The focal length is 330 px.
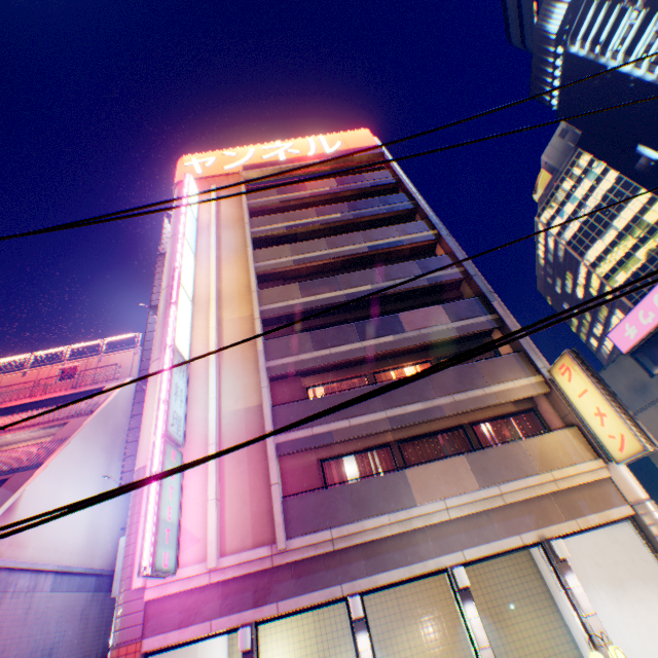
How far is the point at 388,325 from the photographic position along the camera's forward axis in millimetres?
14203

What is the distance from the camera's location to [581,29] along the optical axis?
150 ft

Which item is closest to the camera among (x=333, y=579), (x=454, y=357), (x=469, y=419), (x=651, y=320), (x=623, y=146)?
(x=454, y=357)

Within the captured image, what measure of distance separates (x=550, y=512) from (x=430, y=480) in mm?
3515

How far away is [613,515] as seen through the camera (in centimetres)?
961

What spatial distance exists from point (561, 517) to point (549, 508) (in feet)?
1.15

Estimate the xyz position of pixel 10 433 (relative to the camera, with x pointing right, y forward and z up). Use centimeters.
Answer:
(-1517, 1568, -497)

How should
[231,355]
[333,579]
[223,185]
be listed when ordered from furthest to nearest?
[223,185] > [231,355] > [333,579]

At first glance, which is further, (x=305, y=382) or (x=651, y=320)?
(x=651, y=320)

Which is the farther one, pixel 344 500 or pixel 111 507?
pixel 111 507

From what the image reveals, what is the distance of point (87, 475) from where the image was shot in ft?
47.1

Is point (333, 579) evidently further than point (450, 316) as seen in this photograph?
No

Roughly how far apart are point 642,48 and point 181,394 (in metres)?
62.0

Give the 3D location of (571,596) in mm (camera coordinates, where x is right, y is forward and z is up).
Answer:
(6405, 8703, -7085)

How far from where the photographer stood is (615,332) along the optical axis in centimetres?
1967

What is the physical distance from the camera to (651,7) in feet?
123

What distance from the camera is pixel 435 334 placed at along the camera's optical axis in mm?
13758

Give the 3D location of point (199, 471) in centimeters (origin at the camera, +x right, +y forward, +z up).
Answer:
(-431, 1099, -476)

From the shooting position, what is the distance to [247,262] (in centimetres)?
1758

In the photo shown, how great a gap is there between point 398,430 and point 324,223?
12.3m

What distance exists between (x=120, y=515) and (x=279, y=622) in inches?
351

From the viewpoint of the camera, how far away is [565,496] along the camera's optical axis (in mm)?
10000

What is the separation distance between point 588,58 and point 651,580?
2492 inches
